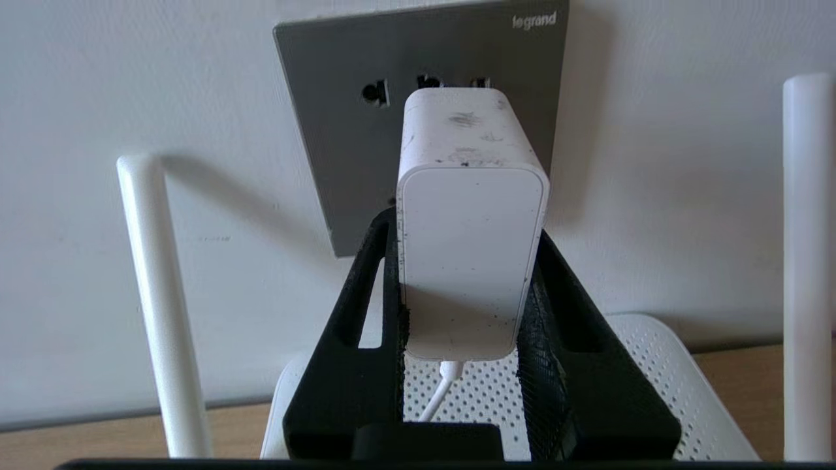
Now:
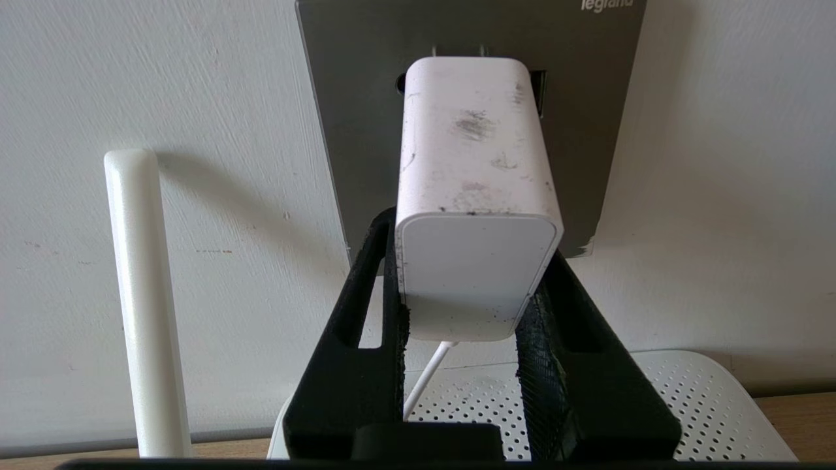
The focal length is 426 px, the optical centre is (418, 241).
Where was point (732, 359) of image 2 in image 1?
[679, 319]
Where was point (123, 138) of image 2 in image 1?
[131, 143]
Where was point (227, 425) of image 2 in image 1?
[232, 392]
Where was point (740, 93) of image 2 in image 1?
[660, 90]
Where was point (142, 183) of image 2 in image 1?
[150, 183]
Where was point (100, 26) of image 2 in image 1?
[108, 51]
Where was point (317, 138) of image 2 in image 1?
[298, 139]
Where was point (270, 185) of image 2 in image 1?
[260, 180]
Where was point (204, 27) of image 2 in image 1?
[197, 50]
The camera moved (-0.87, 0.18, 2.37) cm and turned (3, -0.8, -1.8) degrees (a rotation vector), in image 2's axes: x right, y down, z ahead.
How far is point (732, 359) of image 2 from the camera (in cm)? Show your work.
Match in image 1: (679, 319)
Lens distortion: small
Without the rotation = (679, 319) rotated by (-3, 0.8, 1.8) degrees = (687, 352)
Disparity in x = 687 - 732 = -45 px
Pixels from centre = 687 - 418 = 269 px
Depth = (focal length × move right - pixels from centre × move ahead) / disparity = (426 × (-0.87) - 269 × 2.37) / (-45) = (-370.62 - 637.53) / (-45) = -1008.15 / (-45) = 22.4 cm
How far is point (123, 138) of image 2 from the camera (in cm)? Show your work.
Match in image 1: (131, 143)
Lens distortion: small
Without the rotation = (131, 143) rotated by (-3, 0.8, 1.8) degrees = (145, 158)
Disparity in x = 145 - 123 = 22 px
Pixels from centre = 145 - 418 = -273 px
Depth = (focal length × move right - pixels from centre × move ahead) / disparity = (426 × (-0.87) - (-273) × 2.37) / 22 = (-370.62 - (-647.01)) / 22 = 276.39 / 22 = 12.6 cm
